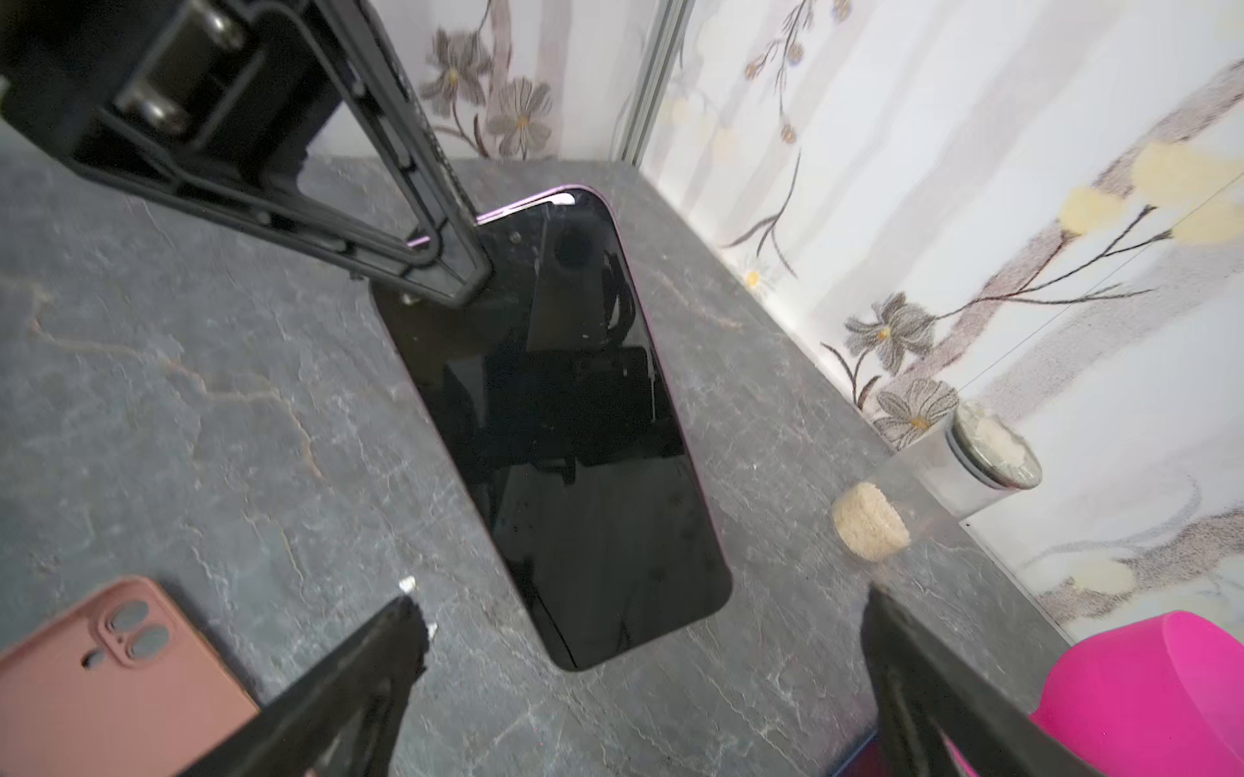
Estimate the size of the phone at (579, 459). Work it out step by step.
Physical size: about 14.3 cm
Opposite edges: (478, 225), (657, 636)
Size in pixels = sqrt((657 - 478)^2 + (636 - 225)^2) = 448 px
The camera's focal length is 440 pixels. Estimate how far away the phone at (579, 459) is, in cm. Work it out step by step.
Distance = focal length * physical size / size in pixels = 440 * 14.3 / 448 = 14.0 cm
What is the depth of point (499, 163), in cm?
61.0
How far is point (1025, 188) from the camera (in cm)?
42.2
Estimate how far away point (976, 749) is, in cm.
6.1
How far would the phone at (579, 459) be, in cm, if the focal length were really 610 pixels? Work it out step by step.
Distance = focal length * physical size / size in pixels = 610 * 14.3 / 448 = 19.5 cm
